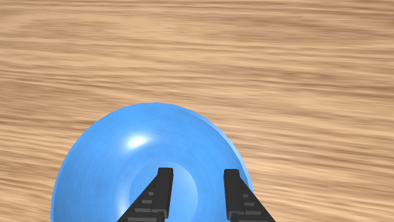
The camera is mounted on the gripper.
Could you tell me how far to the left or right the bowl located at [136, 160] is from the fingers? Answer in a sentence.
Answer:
For the fingers to line up with the bowl, the hand should shift 74 mm left.
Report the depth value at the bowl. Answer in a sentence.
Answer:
Relative to the camera, the bowl sits at a depth of 277 mm.
